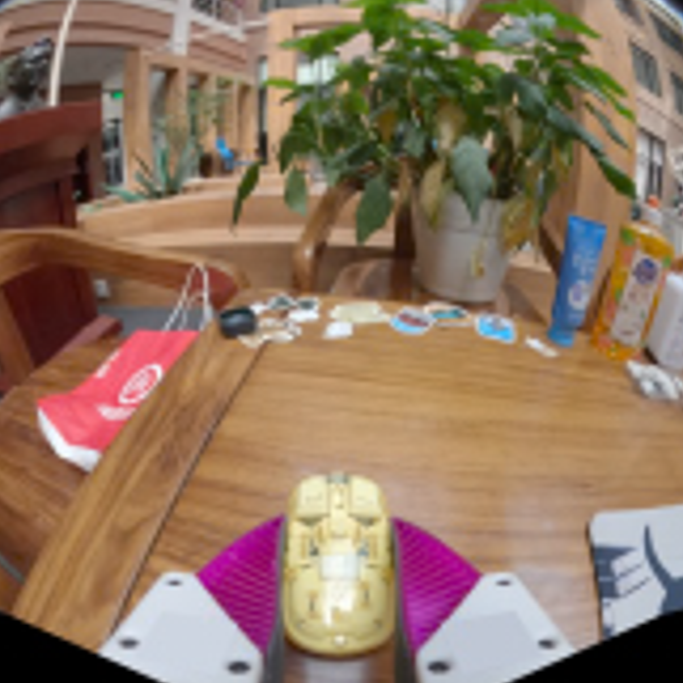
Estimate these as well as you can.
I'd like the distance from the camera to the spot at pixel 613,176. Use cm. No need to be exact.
49cm
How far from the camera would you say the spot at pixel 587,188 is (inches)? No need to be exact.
46in
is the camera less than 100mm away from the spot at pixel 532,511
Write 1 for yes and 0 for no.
0
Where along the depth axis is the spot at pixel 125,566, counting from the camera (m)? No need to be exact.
0.16m
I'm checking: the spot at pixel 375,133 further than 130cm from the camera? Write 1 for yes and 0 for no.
0
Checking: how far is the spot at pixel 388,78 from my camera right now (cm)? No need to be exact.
62cm
